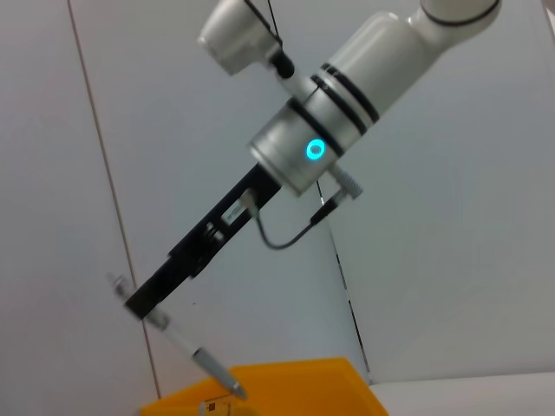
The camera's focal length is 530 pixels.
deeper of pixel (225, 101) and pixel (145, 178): pixel (225, 101)
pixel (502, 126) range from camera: 0.733 metres
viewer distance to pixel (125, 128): 0.655 metres
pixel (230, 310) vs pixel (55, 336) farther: pixel (230, 310)
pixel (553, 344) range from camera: 0.713 metres
